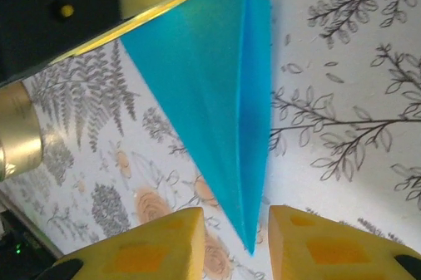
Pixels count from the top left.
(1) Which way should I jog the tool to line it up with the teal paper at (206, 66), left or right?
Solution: Left
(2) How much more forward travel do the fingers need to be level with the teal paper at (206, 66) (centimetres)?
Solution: 5.4 cm
